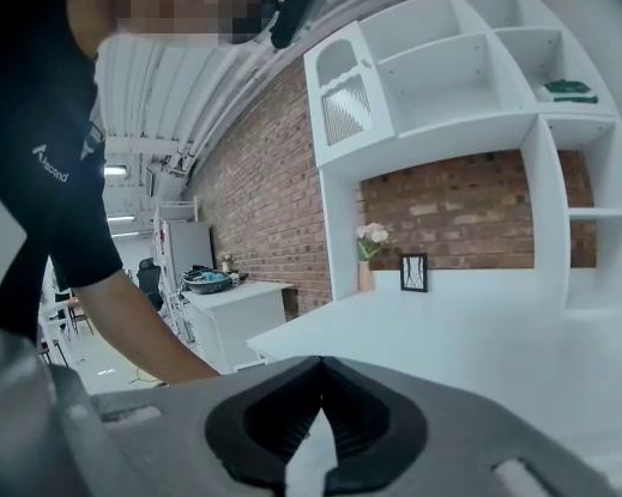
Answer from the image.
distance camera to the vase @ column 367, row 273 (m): 0.782
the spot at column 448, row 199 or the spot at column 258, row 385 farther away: spot at column 448, row 199
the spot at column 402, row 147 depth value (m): 0.524
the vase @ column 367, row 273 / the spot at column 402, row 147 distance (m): 0.525
